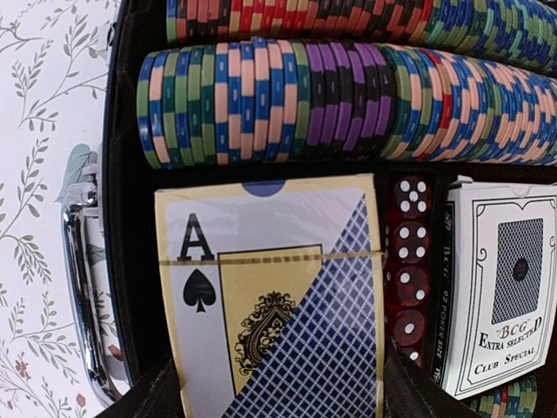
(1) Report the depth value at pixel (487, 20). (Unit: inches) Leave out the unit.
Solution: 3.0
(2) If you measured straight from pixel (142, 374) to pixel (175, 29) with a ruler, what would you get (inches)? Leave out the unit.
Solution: 4.4
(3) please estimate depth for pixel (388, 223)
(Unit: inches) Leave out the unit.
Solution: 3.8
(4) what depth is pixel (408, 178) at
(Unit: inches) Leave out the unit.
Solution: 3.8
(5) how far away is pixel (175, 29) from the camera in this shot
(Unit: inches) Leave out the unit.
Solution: 3.2
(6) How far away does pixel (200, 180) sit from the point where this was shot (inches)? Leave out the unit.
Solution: 3.7
